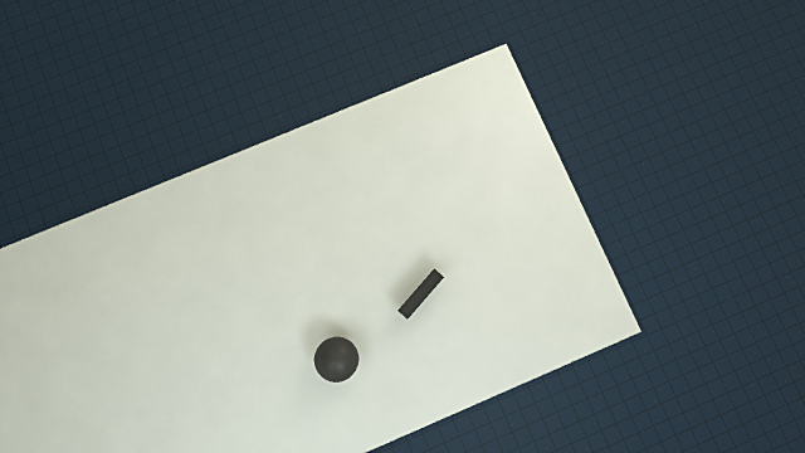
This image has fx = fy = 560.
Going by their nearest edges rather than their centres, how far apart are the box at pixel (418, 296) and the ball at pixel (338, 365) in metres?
about 0.083 metres
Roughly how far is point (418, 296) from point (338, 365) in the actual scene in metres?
about 0.154 metres
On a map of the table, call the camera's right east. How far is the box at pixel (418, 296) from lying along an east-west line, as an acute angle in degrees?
about 49 deg
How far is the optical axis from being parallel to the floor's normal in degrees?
about 7 deg
